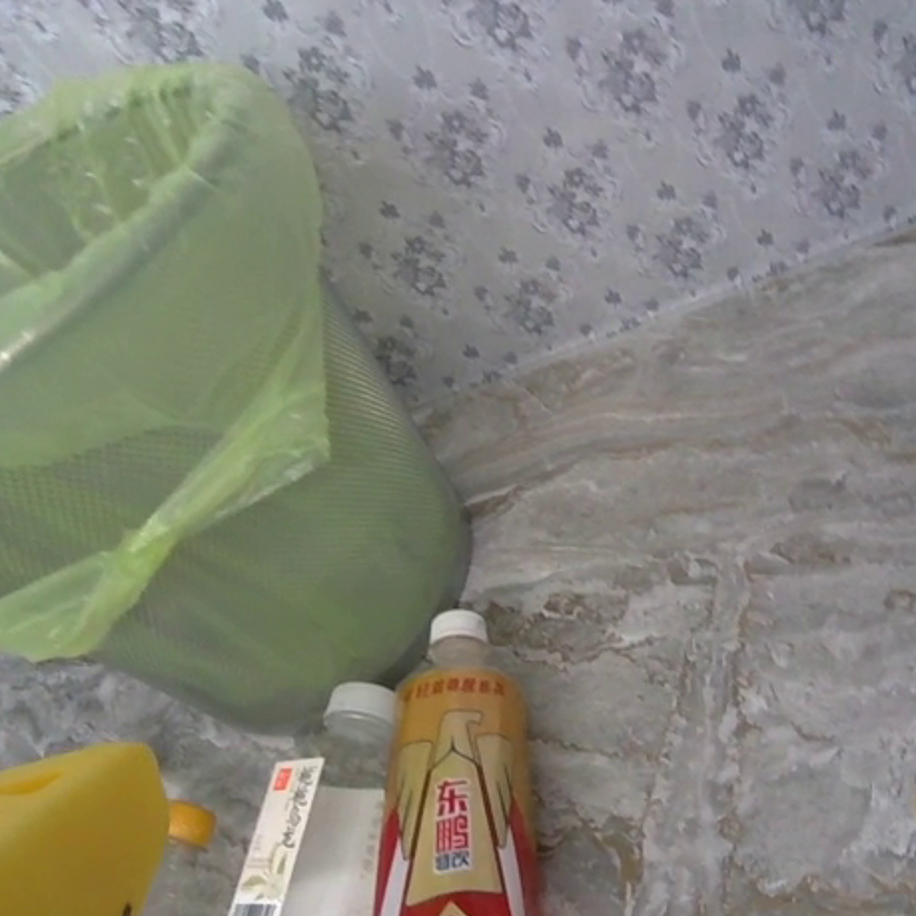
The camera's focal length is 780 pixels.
In the photo, does the light-green bag at pixel <164, 473> appear to the left of the hand? Yes
Is the tool tip left of the red-yellow bottle at pixel <458, 887>? No
I'd like to know the vertical offset, gripper frame, from my fingers' line to the red-yellow bottle at pixel <458, 887>. In metres, please. Number only. Positive means up. -0.201
gripper pushed 0.23 meters where it points... still short of the red-yellow bottle at pixel <458, 887>? No
find the forward offset of the light-green bag at pixel <164, 473> from the fingertips along the gripper's pointing direction
In metres, please. Number only. 0.193
